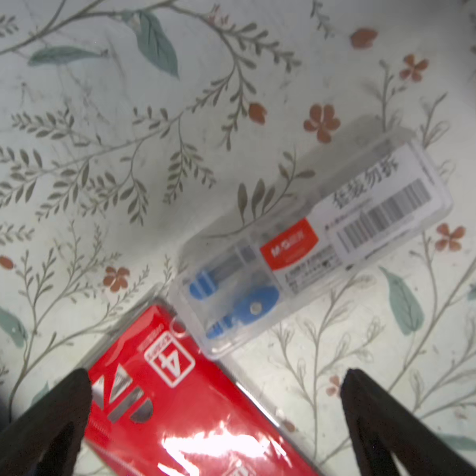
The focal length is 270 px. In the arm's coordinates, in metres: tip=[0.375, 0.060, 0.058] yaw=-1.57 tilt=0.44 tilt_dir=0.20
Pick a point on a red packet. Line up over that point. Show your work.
Red packet: pixel (182, 411)
Going straight down, the gripper lands at: (225, 338)
Offset right in the image ≈ -0.023 m
Offset up in the image ≈ -0.040 m
Image right, in the arm's axes = (cos(yaw), sin(yaw)) = (cos(-1.57), sin(-1.57)) = (0.001, -1.000)
Image up, in the arm's axes = (-sin(yaw), cos(yaw)) = (1.000, 0.001)
Move = offset right * image right + offset up * image up = -0.023 * (0.001, -1.000) + (-0.040) * (1.000, 0.001) = (-0.040, 0.023) m
Goal = tip + move = (0.375, 0.060) + (-0.040, 0.023) = (0.335, 0.083) m
Length of the move = sqrt((-0.040)^2 + 0.023^2) = 0.046 m
Lined up before moving (within 0.02 m)? 0.046 >= 0.02, so no
